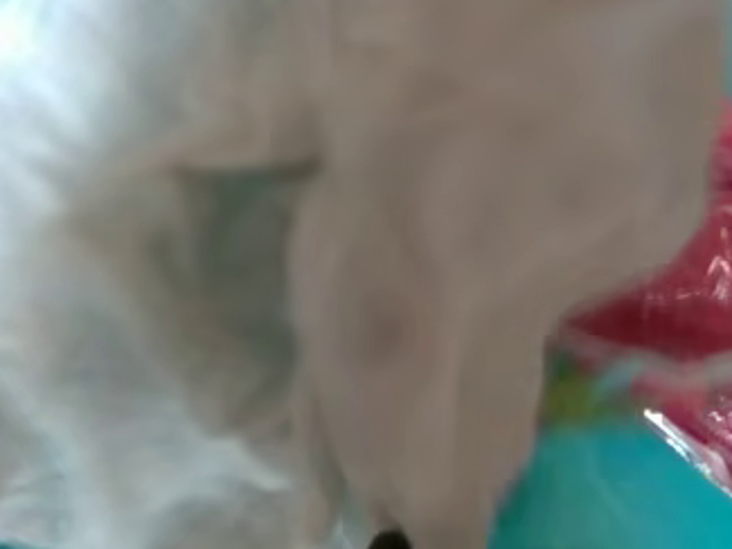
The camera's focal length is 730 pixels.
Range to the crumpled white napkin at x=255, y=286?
10.9 cm

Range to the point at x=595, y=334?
9.9 cm

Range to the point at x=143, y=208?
10.8 cm

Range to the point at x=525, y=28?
9.1 cm

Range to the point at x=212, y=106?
10.3 cm

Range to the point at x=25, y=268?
11.3 cm

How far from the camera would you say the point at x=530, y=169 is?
9.5 cm

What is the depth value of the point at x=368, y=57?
9.6 cm

